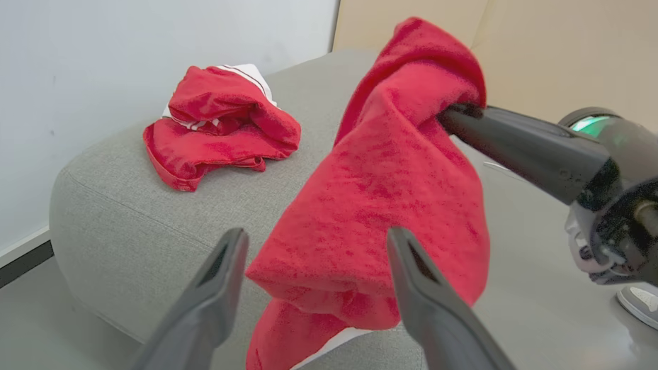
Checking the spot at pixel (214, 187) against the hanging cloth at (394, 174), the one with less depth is the hanging cloth at (394, 174).
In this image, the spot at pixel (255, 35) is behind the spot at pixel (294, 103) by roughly forty-seven centimetres.
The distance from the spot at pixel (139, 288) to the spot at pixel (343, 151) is thirty-six centimetres.
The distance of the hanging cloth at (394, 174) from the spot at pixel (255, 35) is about one hundred ten centimetres.
